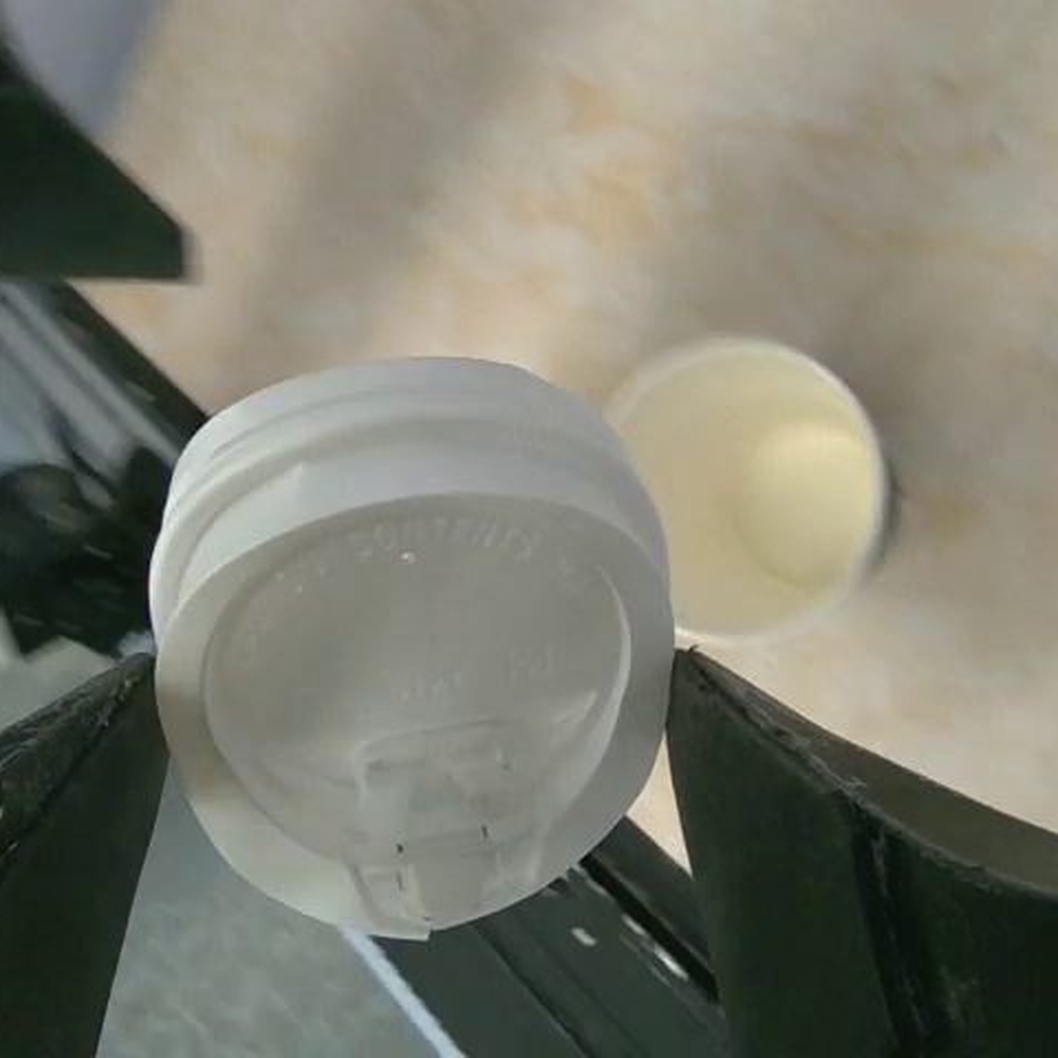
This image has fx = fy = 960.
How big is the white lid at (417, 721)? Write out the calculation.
Real span ≈ 8.4 cm
Endpoints: (399, 362), (429, 930)
Span in the image = √((429 - 399)² + (930 - 362)²) = 569 px
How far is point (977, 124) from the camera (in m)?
0.34
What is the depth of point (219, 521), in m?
0.12
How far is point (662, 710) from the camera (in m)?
0.14
